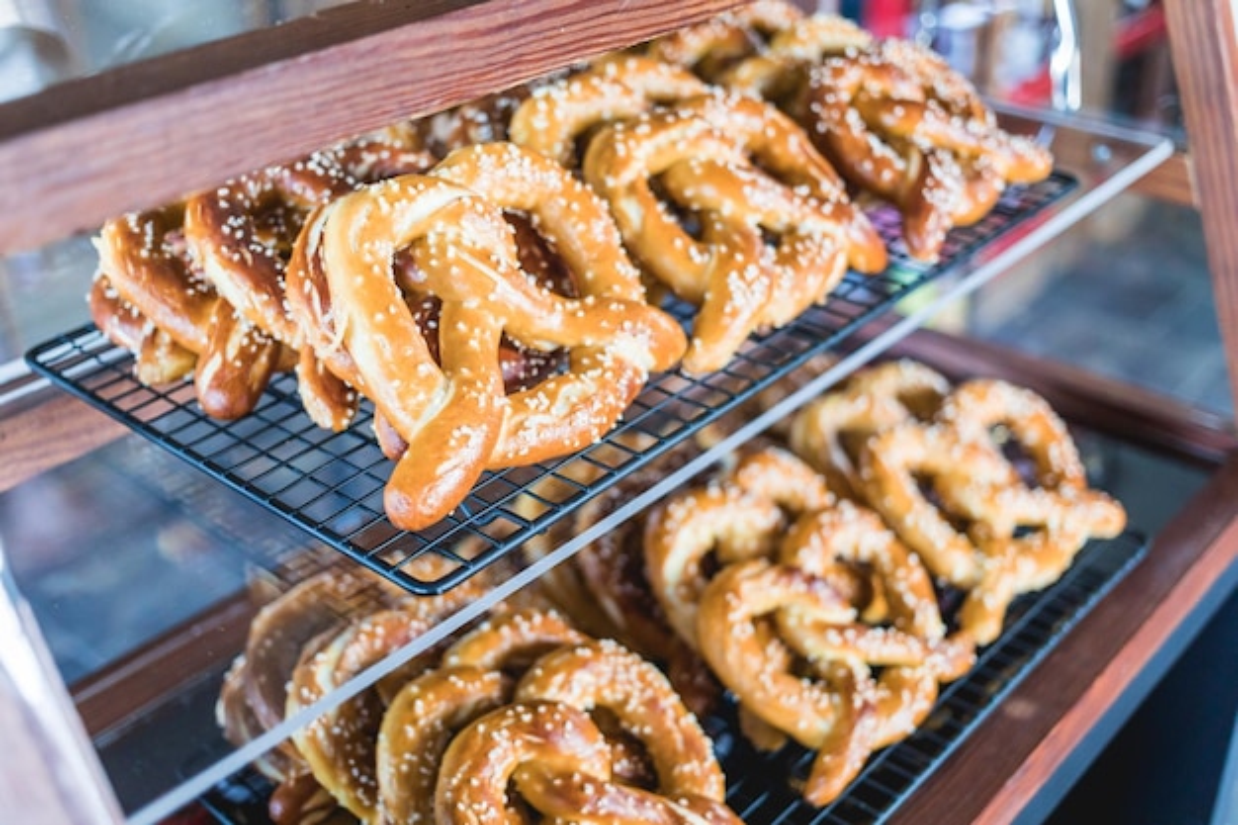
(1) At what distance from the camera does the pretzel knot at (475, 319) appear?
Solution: 64 centimeters
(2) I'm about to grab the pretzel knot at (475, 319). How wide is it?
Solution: 13 centimeters
